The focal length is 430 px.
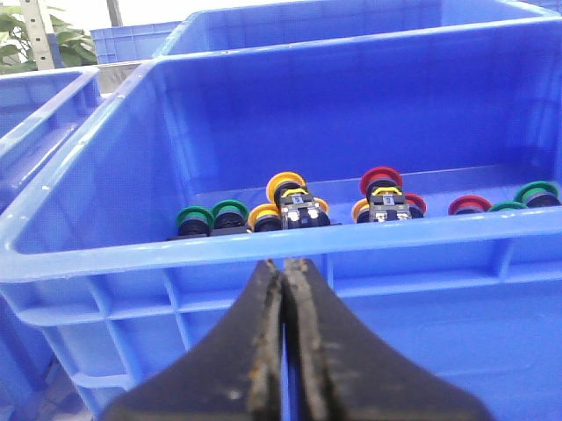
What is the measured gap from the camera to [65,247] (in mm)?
225

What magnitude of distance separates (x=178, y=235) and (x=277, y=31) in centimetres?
44.0

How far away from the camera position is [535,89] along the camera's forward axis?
1.495 feet

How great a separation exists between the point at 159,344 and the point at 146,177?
0.649ft

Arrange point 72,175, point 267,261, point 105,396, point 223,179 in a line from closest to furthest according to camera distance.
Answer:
point 267,261, point 105,396, point 72,175, point 223,179

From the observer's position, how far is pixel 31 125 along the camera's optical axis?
30.2 centimetres

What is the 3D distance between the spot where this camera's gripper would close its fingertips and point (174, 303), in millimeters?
73

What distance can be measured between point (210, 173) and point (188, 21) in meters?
0.274

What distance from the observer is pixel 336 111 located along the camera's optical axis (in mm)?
459

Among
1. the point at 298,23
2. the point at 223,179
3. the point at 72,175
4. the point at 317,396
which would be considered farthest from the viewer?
the point at 298,23

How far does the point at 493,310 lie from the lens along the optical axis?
0.189 metres

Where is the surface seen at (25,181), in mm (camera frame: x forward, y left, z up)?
(281, 164, 7)

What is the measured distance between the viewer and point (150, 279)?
17.2 cm

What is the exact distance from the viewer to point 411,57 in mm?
432

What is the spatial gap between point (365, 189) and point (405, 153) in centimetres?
11.0

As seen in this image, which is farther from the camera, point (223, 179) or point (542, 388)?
point (223, 179)

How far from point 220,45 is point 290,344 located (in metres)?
0.680

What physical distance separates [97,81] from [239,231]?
0.202 metres

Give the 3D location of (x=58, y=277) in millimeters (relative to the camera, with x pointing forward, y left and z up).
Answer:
(159, 81, -31)

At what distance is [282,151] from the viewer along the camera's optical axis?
480 millimetres

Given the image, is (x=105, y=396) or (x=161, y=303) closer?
(x=161, y=303)

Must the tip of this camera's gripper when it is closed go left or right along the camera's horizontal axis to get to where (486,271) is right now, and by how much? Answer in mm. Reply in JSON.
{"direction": "right", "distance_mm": 84}

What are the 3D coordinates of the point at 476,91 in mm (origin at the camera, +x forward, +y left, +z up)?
(455, -203, 106)

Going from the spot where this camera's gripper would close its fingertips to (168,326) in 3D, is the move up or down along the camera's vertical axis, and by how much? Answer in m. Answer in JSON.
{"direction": "down", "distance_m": 0.024}

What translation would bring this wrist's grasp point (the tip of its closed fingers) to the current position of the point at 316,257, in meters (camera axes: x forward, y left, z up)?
(0.051, -0.014, 0.008)

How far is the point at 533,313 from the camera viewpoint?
191 mm

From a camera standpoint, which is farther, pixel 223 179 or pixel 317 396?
pixel 223 179
